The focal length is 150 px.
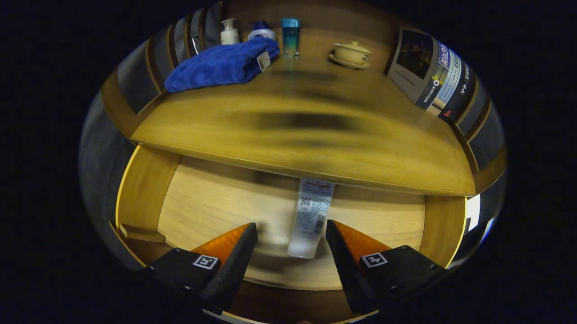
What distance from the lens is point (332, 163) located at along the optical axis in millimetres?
102

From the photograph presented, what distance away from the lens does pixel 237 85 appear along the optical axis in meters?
0.162

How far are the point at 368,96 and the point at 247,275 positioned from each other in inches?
12.74

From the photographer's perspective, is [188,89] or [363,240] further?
[188,89]

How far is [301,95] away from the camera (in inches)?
5.74

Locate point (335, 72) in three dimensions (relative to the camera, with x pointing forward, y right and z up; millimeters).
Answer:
(196, 74, 190)

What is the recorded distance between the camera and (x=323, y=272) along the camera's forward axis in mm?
149

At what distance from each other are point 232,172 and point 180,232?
0.515 ft

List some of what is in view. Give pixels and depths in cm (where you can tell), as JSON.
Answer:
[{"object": "open wooden drawer", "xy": [212, 202], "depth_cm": 19.1}, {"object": "white plastic tube", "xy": [310, 218]}]

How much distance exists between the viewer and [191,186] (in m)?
0.201

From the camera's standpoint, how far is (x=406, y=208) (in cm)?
18.1

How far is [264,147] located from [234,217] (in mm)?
135

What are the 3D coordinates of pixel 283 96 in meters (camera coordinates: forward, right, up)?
(0.144, -0.009, 0.090)

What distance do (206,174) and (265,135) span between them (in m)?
0.156

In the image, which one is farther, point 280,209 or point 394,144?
point 280,209

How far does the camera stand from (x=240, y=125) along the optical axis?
0.121m

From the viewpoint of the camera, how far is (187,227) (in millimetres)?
173

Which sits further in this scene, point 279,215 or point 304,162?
point 279,215
